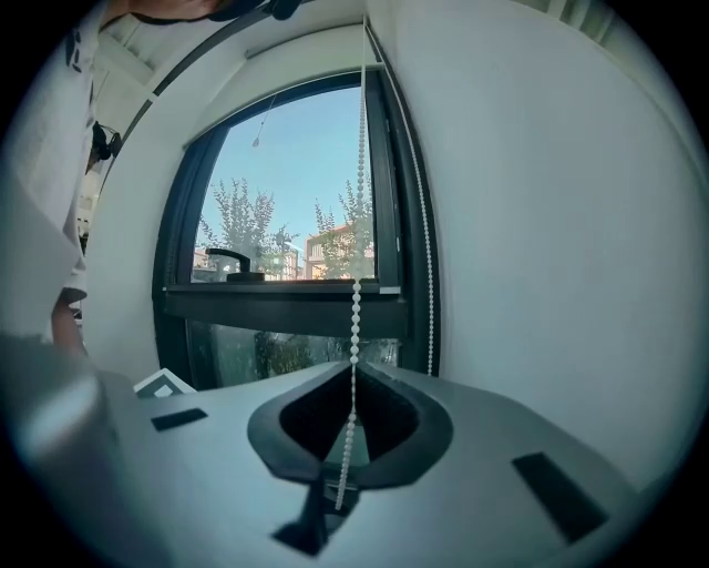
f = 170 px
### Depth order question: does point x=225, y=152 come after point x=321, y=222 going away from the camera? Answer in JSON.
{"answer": true}

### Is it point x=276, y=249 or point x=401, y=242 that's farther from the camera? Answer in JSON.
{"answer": "point x=276, y=249"}

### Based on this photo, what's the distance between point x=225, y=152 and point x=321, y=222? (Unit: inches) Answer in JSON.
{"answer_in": 18.6}

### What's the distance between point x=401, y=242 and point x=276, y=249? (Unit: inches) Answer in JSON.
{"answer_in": 10.5}

